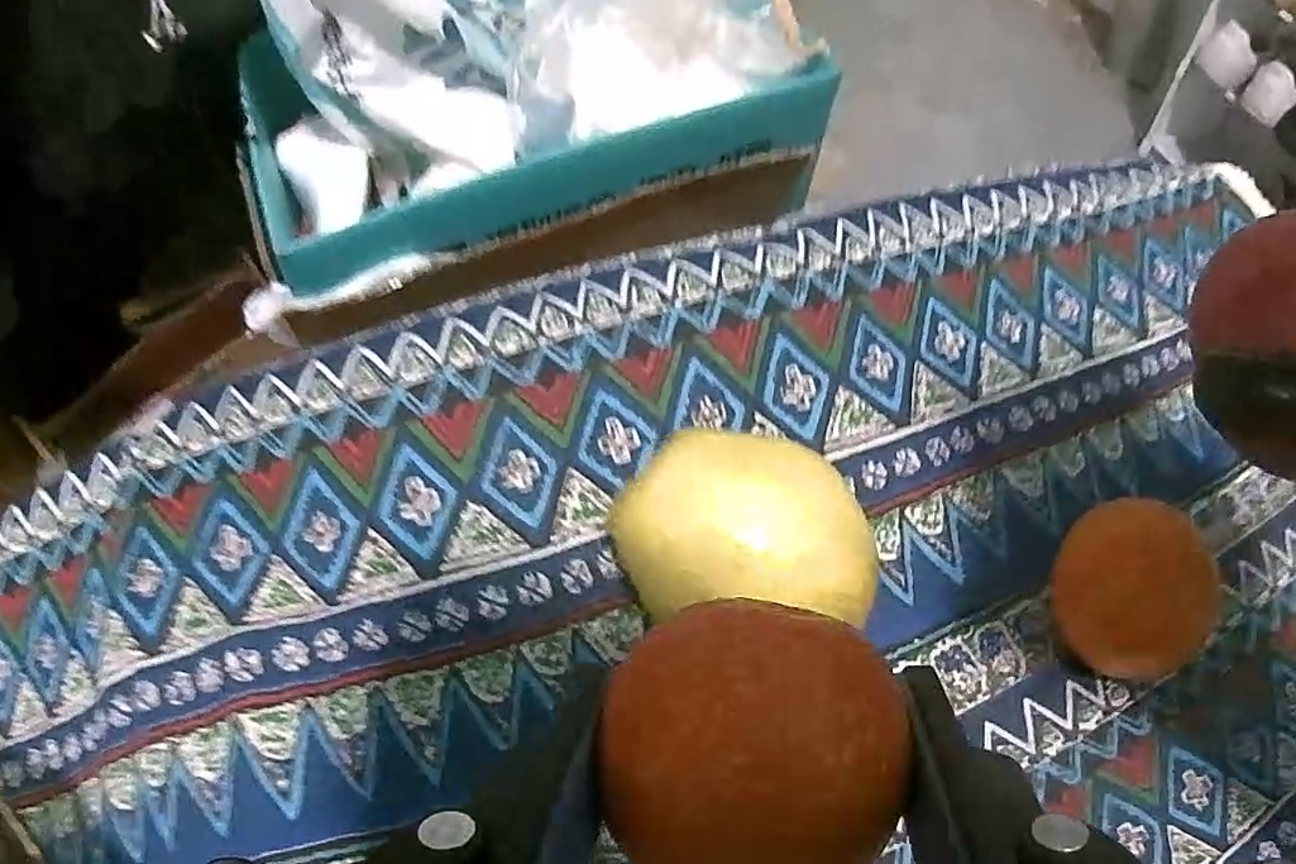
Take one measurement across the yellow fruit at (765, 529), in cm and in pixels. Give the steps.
Actual span ≈ 7.8 cm
Edges: (606, 524), (873, 533)
Span in pixels = √((873 − 606)² + (533 − 524)²) = 267 px
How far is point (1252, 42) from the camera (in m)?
0.79
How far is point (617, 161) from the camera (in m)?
0.39
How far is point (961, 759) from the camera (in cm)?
9.1
